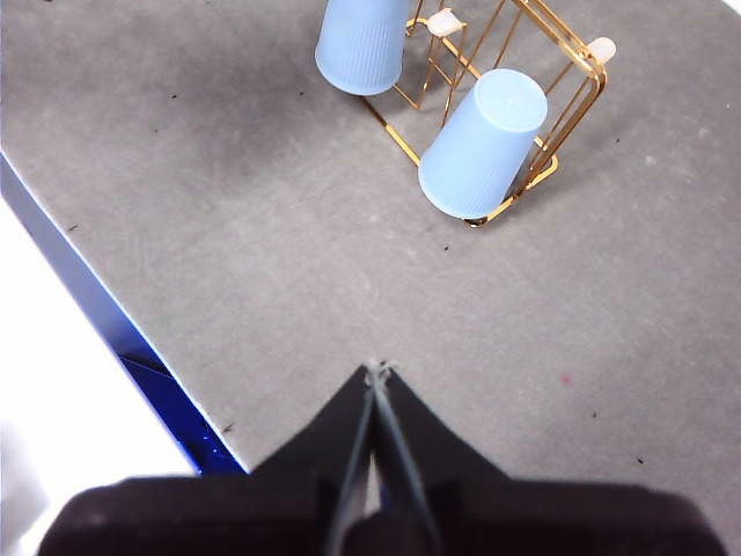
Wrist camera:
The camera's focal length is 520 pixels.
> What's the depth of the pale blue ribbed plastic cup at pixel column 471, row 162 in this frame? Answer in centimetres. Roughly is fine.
40
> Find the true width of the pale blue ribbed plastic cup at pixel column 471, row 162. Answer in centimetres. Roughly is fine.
7
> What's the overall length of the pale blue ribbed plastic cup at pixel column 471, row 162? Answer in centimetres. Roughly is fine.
12
